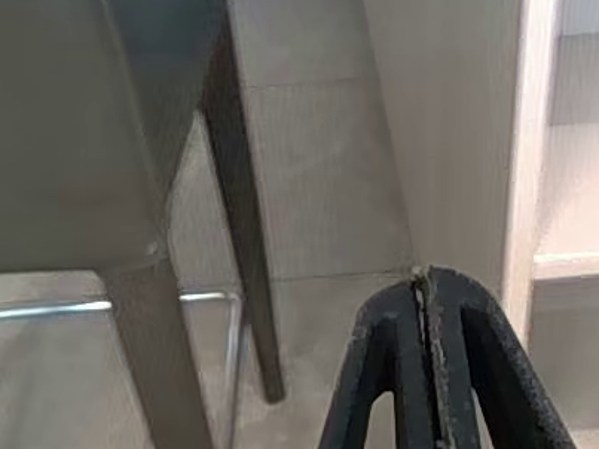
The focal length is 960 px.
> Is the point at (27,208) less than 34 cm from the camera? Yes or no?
No.
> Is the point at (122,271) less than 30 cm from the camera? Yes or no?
No.
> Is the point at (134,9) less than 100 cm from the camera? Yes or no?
Yes.
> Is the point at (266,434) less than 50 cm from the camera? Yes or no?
No.
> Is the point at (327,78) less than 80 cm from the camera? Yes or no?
No.
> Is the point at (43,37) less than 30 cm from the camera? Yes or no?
No.
